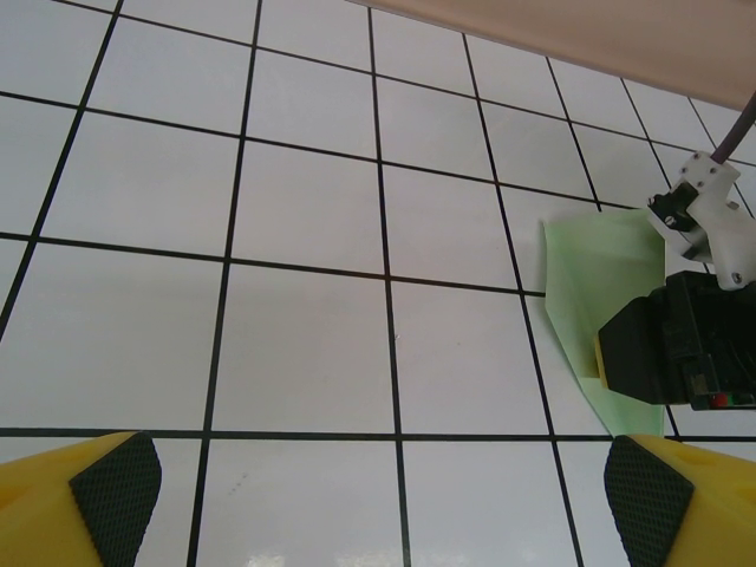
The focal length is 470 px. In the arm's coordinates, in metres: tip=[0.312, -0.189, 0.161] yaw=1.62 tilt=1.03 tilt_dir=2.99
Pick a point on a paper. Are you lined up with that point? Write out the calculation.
Paper: at (605, 259)
Where the gripper would land if it went straight down: (276, 517)
Offset right in the image: about 0.238 m
Offset up in the image: about 0.193 m
Image right, in the arm's axes = (cos(yaw), sin(yaw)) = (cos(1.62), sin(1.62)) = (-0.049, 0.999)
Image up, in the arm's axes = (-sin(yaw), cos(yaw)) = (-0.999, -0.049)
Move = offset right * image right + offset up * image up = 0.238 * (-0.049, 0.999) + 0.193 * (-0.999, -0.049) = (-0.204, 0.228) m
New position = tip + move = (0.312, -0.189) + (-0.204, 0.228) = (0.108, 0.039) m
Distance to move = sqrt((-0.204)^2 + 0.228^2) = 0.306 m
Lined up (within 0.02 m)? 0.306 >= 0.02, so no
